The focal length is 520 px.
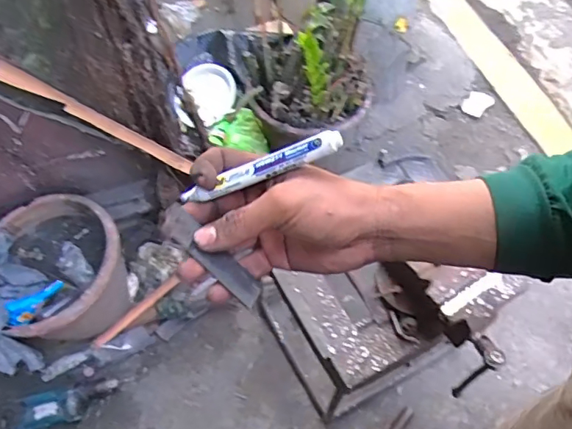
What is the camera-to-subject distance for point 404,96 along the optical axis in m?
1.89

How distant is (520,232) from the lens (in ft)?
1.19

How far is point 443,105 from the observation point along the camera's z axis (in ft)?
6.29

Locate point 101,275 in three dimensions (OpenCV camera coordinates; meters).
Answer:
(-0.424, 0.141, 1.193)

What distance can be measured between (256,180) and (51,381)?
1.28 meters

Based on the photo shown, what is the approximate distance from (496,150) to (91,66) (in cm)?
135.1

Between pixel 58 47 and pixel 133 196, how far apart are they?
0.51 meters

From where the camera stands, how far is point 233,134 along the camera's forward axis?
1631 millimetres

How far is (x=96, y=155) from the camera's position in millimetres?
1371

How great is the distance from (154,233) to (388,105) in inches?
36.51

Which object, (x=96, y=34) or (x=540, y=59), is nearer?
(x=96, y=34)

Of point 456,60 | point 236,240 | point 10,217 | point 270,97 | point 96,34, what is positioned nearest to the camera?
point 236,240

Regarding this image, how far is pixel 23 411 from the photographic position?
132.7cm

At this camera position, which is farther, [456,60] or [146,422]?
[456,60]

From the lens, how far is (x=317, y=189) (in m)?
0.35

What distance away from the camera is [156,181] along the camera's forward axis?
1498mm

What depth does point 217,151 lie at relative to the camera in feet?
1.28

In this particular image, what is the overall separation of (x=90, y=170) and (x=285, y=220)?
1.19 m

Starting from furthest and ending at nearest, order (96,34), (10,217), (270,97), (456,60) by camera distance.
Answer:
(456,60), (270,97), (10,217), (96,34)

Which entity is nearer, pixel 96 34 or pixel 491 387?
pixel 96 34

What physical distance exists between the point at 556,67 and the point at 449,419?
59.75 inches

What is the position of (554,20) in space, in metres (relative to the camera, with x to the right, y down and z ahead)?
(1.136, -0.822, 2.202)

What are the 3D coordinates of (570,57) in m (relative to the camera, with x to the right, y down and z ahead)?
(1.158, -0.638, 2.116)
